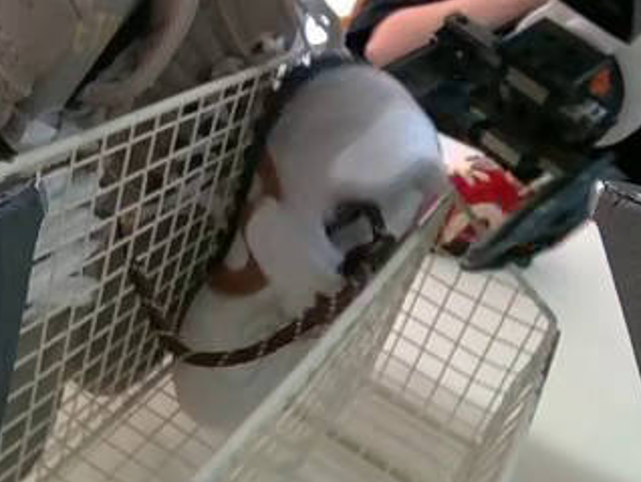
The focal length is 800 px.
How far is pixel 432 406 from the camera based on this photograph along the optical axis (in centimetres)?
47.3

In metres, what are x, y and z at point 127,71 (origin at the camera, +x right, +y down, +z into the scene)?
(-0.049, -0.044, 0.198)

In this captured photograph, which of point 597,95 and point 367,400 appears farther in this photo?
point 367,400

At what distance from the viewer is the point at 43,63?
0.536 feet

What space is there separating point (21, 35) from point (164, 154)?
0.308 feet

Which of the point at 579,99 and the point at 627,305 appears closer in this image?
the point at 627,305

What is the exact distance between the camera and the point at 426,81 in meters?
0.346

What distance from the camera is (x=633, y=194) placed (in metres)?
0.098

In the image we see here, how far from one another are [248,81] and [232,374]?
0.385 ft

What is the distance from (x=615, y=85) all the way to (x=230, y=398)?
0.197 metres

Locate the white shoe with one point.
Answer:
(335,168)

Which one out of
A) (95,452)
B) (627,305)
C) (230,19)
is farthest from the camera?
(95,452)

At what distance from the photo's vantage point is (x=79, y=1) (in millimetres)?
156

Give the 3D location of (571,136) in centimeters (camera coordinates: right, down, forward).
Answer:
(10.0, -4.3, 32.5)

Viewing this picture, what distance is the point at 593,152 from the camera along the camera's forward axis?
32.7cm

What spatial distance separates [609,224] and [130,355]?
0.795 ft

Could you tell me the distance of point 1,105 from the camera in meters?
0.169

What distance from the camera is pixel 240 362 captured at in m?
0.311
